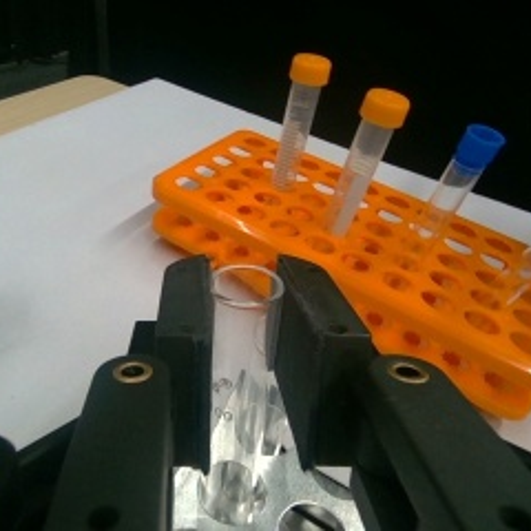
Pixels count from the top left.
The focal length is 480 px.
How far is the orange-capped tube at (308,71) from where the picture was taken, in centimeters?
26.0 cm
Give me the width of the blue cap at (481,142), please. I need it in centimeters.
1.6 cm
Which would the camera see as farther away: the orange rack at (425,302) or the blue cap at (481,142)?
the orange rack
